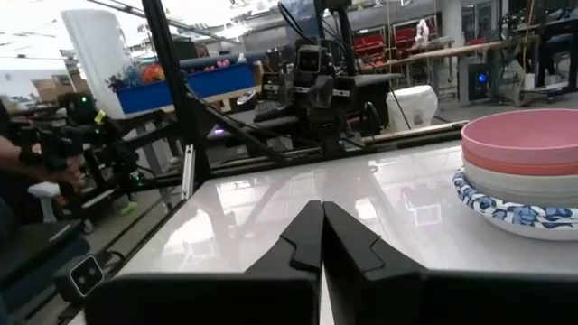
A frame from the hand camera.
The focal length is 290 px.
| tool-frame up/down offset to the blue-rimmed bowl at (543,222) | Down: 0.112 m. |
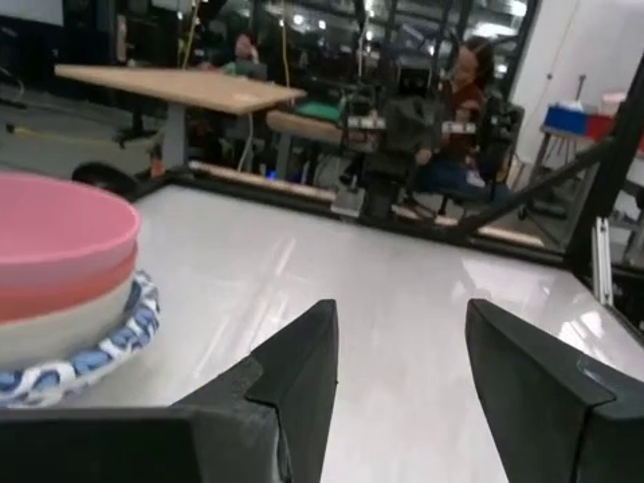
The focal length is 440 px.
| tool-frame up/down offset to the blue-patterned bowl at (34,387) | Down: 0.098 m. |
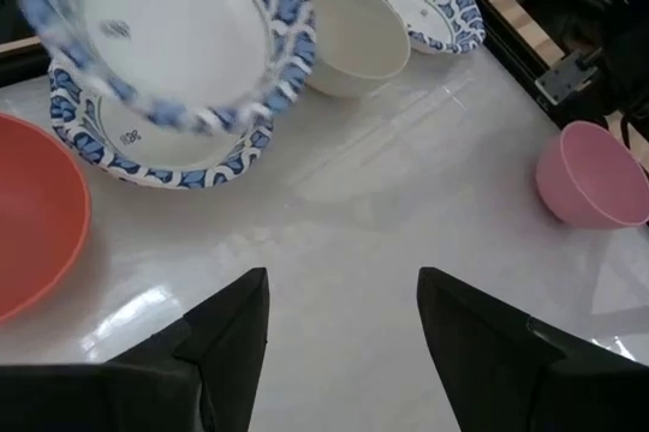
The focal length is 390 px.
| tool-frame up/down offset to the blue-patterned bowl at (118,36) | Up: 0.081 m. |
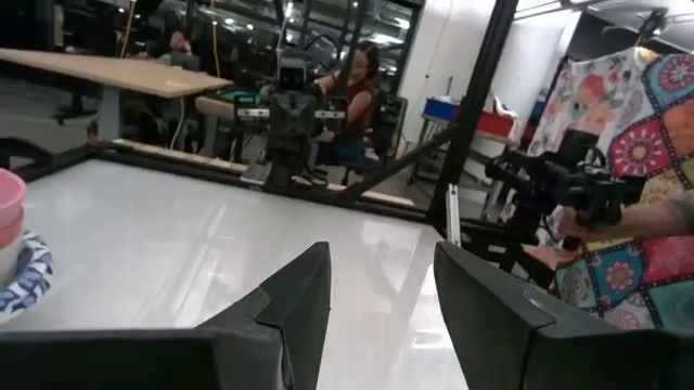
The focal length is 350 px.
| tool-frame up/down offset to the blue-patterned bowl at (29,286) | Down: 0.096 m. |
